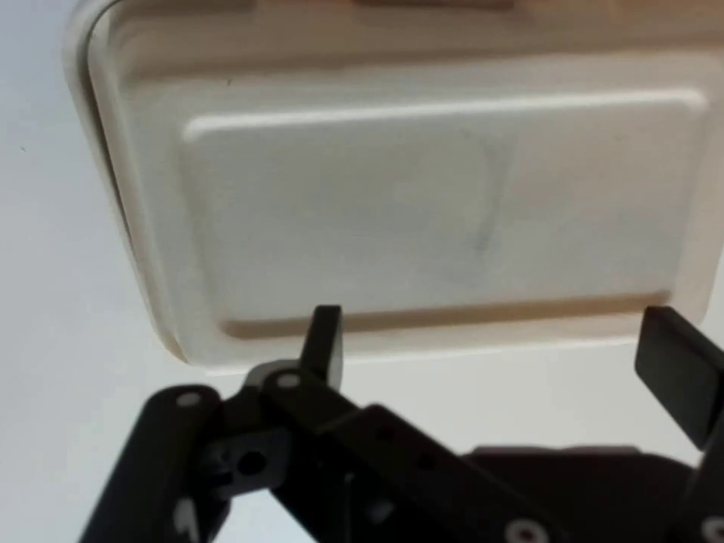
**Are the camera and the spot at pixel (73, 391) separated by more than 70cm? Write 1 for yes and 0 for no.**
0

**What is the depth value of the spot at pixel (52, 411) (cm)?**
Roughly 31cm.

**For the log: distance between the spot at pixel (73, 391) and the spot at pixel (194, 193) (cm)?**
My estimate is 18cm.

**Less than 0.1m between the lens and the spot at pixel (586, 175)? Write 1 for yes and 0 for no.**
0

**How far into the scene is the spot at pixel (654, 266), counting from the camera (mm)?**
198mm.

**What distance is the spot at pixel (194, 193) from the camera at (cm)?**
About 19cm.

